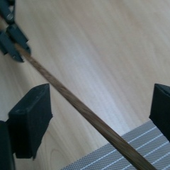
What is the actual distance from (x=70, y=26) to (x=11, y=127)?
0.257 metres

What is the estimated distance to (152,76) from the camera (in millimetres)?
258

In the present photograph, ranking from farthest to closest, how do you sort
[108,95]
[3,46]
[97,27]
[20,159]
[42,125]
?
[97,27] → [108,95] → [20,159] → [3,46] → [42,125]

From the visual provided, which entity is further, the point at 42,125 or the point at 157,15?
the point at 157,15

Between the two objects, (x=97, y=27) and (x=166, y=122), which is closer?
(x=166, y=122)

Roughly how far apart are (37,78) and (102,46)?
12.5 centimetres

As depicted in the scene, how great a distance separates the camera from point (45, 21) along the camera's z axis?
29.2 cm

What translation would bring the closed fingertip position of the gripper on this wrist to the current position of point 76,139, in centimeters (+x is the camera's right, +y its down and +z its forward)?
(-2.2, 6.8, 10.3)

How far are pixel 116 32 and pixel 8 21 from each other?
18.9 centimetres

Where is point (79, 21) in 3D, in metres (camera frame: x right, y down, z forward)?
(-0.012, -0.123, 0.296)

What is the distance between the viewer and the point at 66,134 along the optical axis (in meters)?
0.218

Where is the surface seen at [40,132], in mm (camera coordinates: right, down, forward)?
(-23, 24, 80)

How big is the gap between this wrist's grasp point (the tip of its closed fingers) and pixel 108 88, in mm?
136

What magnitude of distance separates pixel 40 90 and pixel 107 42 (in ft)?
0.719

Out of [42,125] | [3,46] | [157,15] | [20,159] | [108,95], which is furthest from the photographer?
[157,15]

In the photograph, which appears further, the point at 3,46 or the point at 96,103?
the point at 96,103

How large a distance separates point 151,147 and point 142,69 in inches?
4.87

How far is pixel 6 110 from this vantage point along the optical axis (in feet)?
0.744

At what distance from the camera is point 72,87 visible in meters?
0.245

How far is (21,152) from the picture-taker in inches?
2.80

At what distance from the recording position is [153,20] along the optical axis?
30.6 centimetres

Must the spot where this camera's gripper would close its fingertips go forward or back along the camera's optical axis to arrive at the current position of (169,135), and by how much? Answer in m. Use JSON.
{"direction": "back", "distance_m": 0.028}

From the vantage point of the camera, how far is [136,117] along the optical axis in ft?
0.756

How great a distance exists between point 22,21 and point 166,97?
0.957 ft

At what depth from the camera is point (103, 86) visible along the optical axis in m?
0.247

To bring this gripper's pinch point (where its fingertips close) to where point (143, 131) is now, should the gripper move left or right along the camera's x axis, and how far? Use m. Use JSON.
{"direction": "right", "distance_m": 0.075}

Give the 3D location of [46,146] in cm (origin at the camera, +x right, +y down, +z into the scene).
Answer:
(-5.2, 8.4, 21.1)
